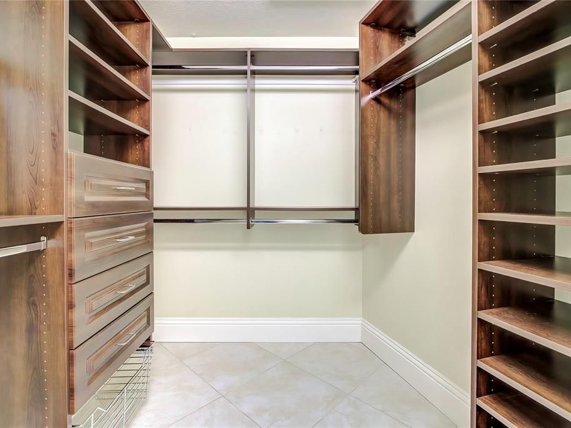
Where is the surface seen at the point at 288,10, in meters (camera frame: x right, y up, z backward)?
(0.02, 1.35, -2.04)

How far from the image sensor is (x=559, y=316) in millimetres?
1046

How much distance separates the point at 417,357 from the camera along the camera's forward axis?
1.86 m

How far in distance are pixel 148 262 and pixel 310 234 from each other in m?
1.26

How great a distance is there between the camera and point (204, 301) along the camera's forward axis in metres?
2.49

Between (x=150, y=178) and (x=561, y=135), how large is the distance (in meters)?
1.83

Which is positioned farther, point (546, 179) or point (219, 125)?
point (219, 125)

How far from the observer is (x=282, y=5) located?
1.99 metres

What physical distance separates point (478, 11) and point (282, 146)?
156 centimetres

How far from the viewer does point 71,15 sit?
1249 mm

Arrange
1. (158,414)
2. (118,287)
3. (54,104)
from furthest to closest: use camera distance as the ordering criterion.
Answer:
(158,414) > (118,287) > (54,104)

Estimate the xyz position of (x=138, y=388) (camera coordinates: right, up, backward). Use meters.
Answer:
(-0.84, -0.99, -1.76)

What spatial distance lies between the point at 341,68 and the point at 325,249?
4.44 ft

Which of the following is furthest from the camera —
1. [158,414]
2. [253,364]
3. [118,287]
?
[253,364]

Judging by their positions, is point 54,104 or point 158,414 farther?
point 158,414

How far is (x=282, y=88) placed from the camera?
2.41 m

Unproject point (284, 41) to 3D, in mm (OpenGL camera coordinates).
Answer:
(-10, 1364, -2430)

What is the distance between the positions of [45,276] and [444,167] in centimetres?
187

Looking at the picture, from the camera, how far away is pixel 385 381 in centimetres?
191

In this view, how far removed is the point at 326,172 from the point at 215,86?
1.10 m

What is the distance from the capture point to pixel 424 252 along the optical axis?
1835mm

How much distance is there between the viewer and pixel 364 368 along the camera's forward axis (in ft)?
6.77

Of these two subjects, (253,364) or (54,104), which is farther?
(253,364)
